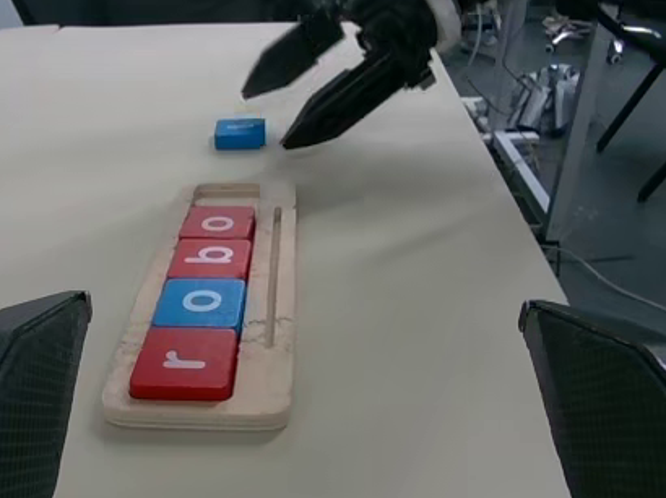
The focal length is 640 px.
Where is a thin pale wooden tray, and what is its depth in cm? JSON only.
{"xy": [257, 407], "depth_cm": 21.2}
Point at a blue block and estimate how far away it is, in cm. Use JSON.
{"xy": [189, 302], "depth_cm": 25.5}
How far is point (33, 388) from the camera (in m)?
0.08
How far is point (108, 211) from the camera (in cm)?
35.2
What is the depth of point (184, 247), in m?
0.29
